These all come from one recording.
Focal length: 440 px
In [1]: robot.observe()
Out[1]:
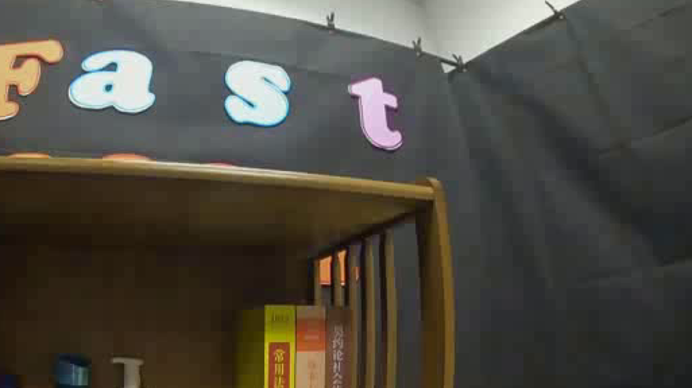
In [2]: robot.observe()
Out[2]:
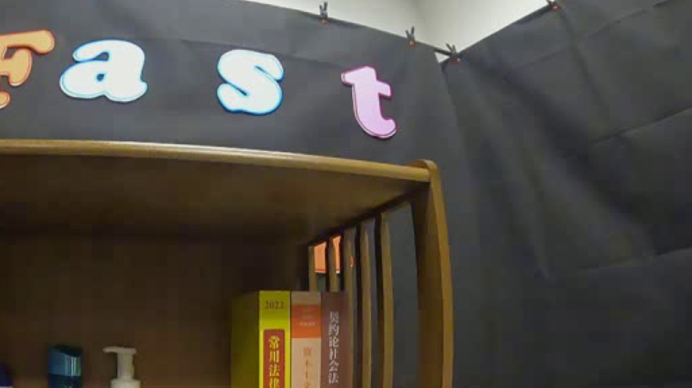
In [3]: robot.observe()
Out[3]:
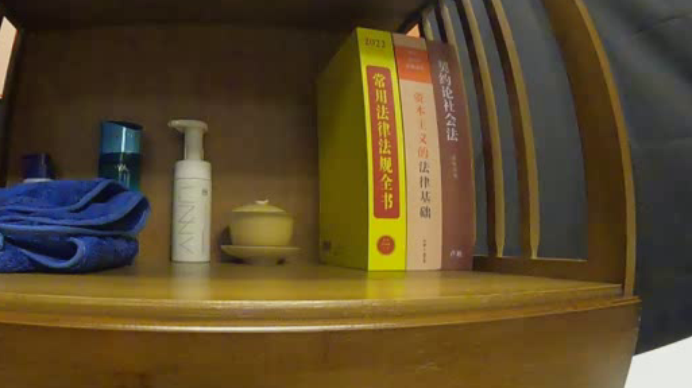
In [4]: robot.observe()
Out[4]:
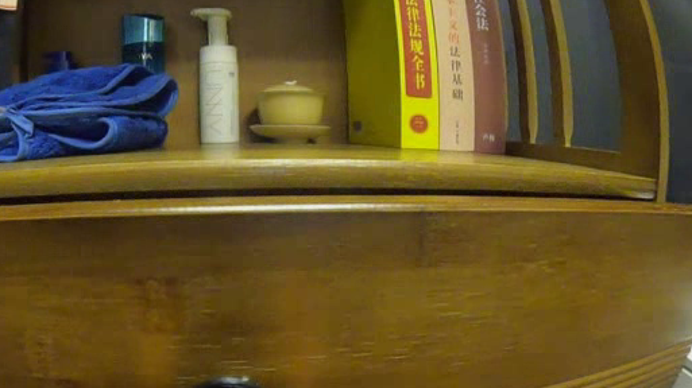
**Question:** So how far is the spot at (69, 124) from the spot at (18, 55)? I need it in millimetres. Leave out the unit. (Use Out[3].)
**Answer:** 165

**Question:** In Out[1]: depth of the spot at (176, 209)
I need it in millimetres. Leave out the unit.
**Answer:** 479

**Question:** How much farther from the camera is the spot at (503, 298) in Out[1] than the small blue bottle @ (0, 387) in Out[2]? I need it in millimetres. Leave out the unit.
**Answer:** 878

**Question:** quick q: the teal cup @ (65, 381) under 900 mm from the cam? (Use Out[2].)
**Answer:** Yes

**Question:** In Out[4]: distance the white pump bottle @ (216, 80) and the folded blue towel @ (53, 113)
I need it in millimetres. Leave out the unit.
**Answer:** 275

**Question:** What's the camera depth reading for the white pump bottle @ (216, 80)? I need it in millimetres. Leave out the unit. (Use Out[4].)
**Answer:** 498

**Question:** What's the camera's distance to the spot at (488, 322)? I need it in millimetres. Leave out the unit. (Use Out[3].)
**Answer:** 196

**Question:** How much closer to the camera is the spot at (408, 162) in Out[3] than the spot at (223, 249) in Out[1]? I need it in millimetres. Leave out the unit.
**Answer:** 254

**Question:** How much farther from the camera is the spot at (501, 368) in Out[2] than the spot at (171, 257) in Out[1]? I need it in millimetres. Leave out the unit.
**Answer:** 522

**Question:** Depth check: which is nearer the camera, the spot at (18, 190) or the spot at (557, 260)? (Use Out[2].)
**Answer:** spot at (18, 190)

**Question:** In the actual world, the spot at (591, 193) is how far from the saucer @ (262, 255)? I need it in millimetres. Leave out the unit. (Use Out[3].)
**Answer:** 363

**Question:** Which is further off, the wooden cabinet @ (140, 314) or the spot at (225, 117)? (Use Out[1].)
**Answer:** spot at (225, 117)

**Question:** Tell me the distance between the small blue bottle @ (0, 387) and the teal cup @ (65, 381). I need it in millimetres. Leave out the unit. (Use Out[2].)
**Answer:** 106

